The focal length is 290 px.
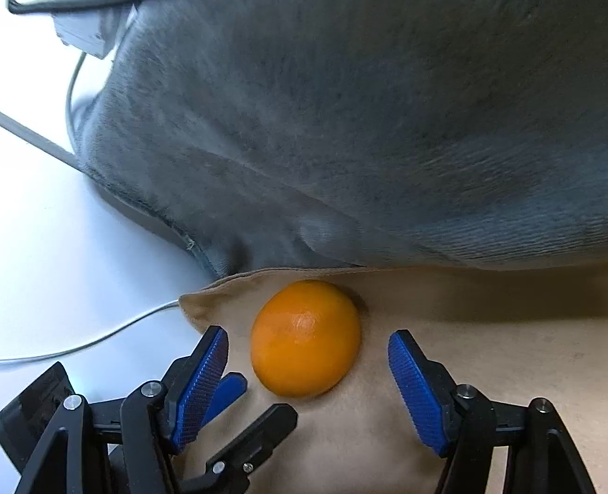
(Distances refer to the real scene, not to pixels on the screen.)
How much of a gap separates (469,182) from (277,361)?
0.416ft

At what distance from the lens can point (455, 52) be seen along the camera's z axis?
5.1 centimetres

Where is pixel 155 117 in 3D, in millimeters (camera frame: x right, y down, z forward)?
(-77, -68, 126)

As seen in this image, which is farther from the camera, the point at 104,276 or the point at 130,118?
the point at 104,276

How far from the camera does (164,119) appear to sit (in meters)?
0.126

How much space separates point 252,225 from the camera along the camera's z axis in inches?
7.86

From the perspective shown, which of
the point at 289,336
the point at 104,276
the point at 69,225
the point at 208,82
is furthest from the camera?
the point at 104,276

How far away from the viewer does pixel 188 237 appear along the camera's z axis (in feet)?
0.797

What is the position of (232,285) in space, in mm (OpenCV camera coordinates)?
(-56, 30, 223)

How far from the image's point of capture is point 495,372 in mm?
114

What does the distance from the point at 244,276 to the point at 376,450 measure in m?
0.153

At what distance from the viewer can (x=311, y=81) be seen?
0.261 feet

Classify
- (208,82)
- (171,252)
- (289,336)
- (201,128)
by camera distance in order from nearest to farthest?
(208,82), (201,128), (289,336), (171,252)

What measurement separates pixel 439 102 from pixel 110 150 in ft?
0.639

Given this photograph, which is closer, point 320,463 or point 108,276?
point 320,463

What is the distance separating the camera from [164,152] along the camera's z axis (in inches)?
5.88

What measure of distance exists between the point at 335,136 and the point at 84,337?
0.755ft

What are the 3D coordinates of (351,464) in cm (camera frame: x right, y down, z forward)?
(3.0, 13.4, 14.0)

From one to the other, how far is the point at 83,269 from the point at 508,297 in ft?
0.943

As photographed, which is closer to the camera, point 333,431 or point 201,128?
point 201,128

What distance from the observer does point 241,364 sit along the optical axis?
0.225m

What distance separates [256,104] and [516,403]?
17.9cm

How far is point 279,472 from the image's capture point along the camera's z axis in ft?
0.545
